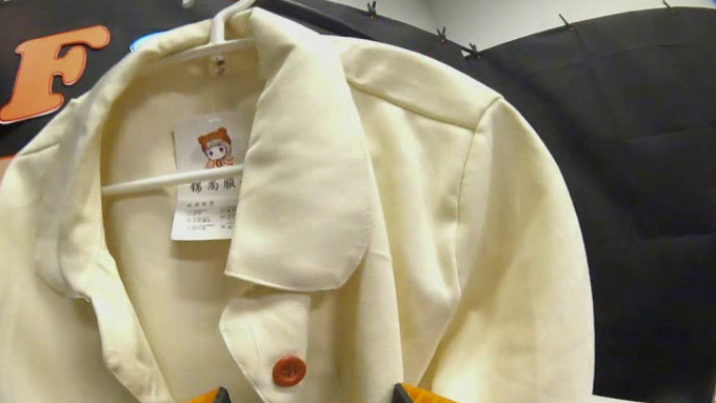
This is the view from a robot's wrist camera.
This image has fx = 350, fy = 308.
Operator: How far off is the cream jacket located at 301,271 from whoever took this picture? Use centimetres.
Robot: 14.4 centimetres.
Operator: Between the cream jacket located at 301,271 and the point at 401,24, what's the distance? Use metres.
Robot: 1.497 metres.
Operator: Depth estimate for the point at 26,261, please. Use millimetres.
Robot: 140 millimetres.
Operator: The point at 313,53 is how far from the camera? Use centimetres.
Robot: 17.5 centimetres.
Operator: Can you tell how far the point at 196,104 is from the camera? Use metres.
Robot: 0.207 metres.
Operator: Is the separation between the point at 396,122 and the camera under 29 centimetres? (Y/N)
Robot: Y.
